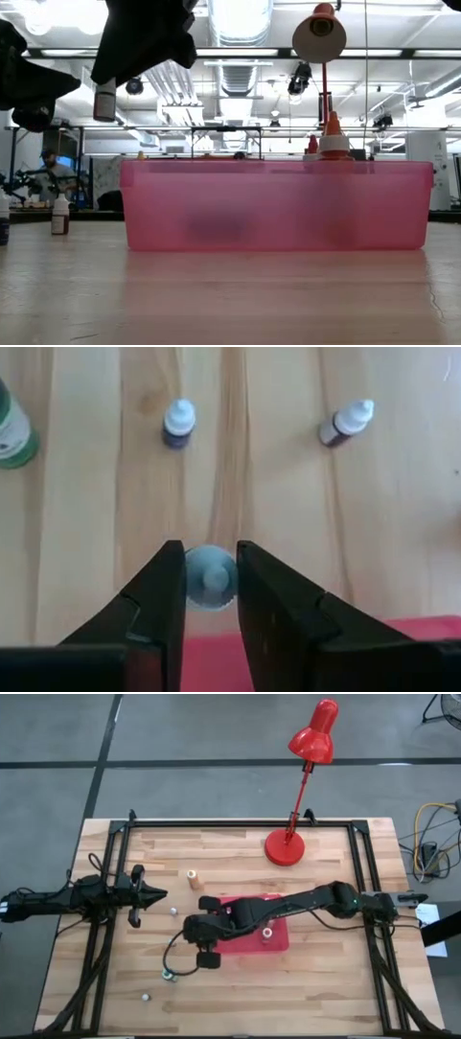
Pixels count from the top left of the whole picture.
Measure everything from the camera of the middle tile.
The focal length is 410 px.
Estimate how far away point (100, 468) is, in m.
0.259
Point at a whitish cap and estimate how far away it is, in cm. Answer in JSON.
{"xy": [211, 577], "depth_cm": 10.7}
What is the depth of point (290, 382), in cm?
28.5
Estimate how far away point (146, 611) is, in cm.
6.8
